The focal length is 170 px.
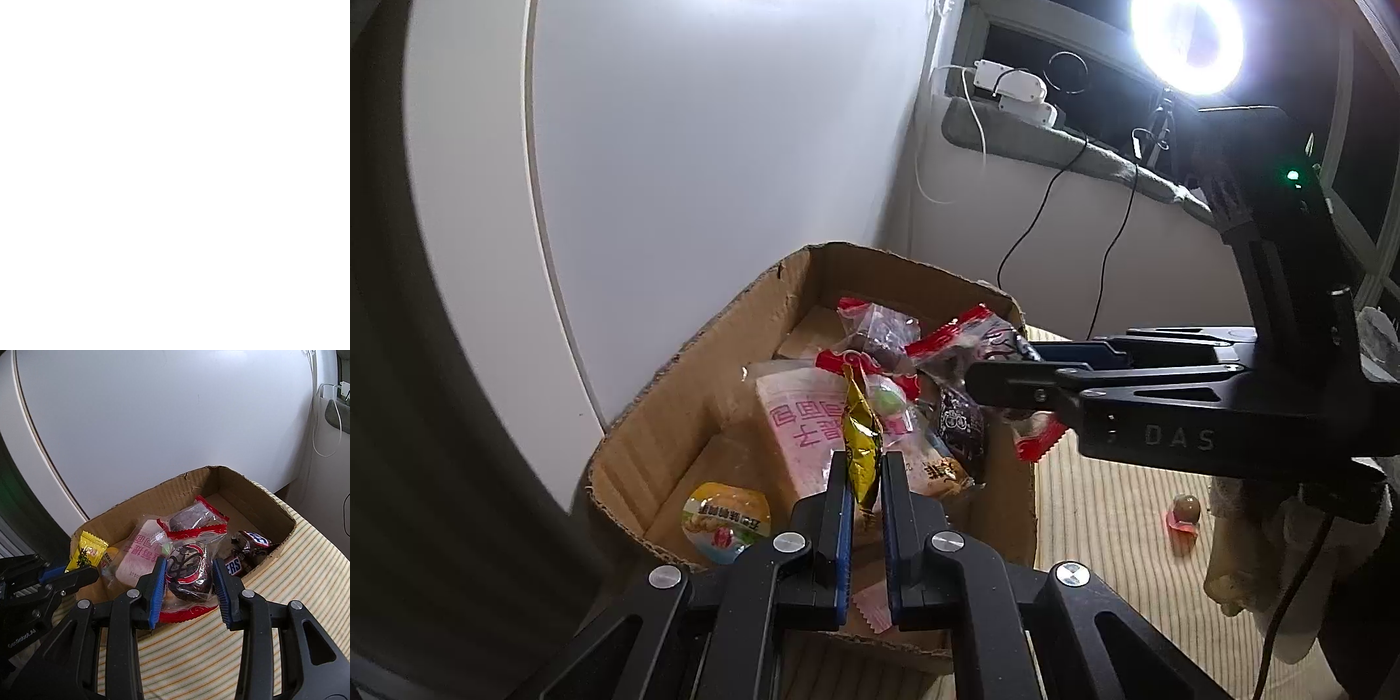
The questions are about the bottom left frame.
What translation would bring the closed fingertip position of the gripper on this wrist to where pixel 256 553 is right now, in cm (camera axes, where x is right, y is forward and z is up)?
(7.0, 2.1, 0.3)

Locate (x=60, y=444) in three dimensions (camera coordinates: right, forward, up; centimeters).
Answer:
(-13.5, 14.1, 9.0)

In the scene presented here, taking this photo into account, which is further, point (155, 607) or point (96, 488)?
point (96, 488)

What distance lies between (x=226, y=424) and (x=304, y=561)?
0.793ft

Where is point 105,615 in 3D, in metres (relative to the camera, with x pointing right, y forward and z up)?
(-0.034, 0.067, -0.043)

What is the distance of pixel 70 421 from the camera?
131 mm

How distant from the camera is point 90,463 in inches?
6.94

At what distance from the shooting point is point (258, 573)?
186 millimetres

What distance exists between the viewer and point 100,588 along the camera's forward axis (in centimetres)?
20.3

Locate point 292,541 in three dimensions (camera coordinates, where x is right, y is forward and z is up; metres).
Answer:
(0.172, 0.199, -0.025)

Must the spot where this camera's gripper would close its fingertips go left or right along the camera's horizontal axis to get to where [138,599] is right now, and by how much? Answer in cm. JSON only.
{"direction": "left", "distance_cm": 2.9}

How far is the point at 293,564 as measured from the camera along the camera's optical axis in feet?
0.584

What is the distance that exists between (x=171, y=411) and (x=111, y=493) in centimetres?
13.7

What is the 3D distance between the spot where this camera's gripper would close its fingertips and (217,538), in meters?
0.033

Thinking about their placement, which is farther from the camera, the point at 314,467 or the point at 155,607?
the point at 314,467

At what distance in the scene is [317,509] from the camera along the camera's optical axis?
16.23 inches

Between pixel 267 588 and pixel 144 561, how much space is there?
0.501 feet

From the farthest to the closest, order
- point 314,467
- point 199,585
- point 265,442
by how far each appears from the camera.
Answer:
point 314,467
point 265,442
point 199,585

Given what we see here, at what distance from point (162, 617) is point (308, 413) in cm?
57.0

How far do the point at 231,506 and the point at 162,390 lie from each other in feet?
0.674

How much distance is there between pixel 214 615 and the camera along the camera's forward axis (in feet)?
0.546

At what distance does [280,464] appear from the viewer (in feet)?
1.189

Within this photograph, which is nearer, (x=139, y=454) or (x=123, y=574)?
(x=123, y=574)

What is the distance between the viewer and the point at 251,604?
6.6 cm

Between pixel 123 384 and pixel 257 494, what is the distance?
219 mm

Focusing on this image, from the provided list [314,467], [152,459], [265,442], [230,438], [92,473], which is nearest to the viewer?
[92,473]

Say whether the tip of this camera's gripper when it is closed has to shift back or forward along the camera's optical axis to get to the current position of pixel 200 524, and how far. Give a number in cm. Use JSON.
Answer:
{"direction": "forward", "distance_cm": 4.6}
